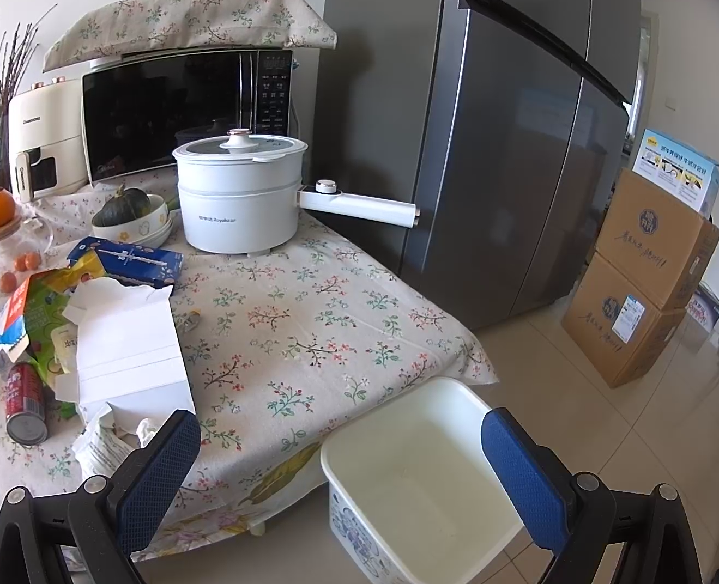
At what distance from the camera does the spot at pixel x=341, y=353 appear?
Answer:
38.6 cm
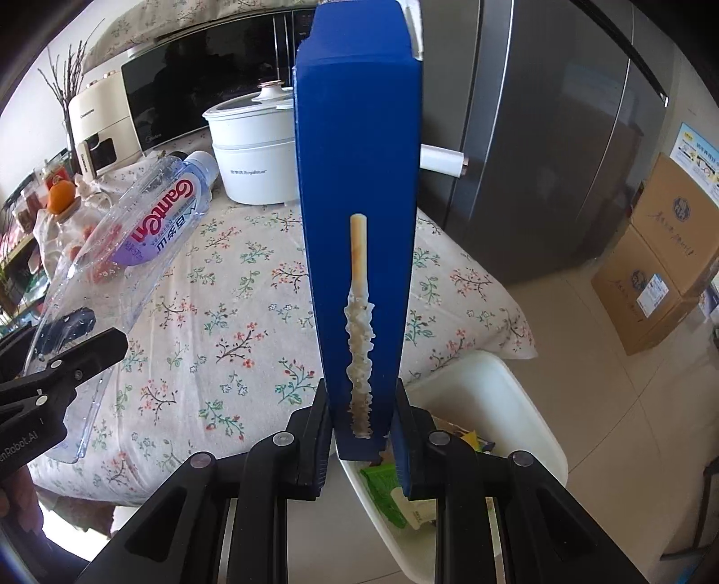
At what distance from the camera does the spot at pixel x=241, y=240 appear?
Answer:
36.6 cm
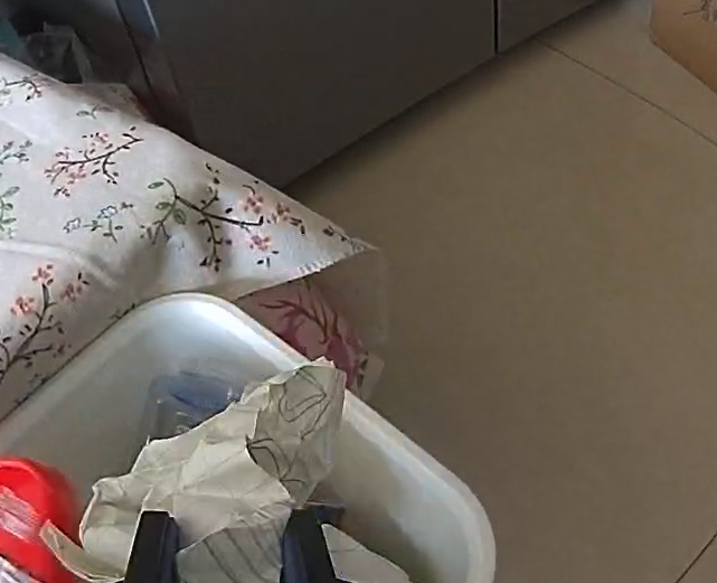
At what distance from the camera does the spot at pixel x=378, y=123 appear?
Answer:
73.9 cm
